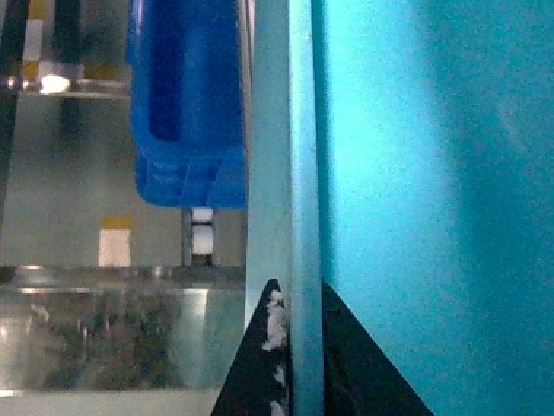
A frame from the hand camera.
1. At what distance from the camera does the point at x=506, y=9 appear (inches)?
9.2
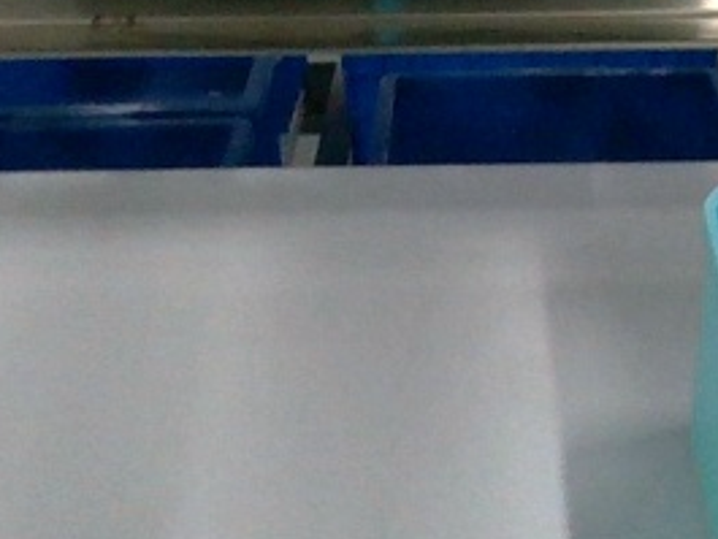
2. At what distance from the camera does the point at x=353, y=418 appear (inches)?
15.8
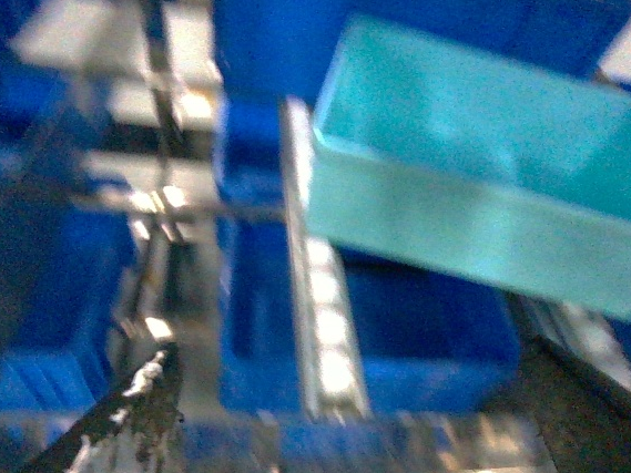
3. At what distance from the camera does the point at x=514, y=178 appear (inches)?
20.7
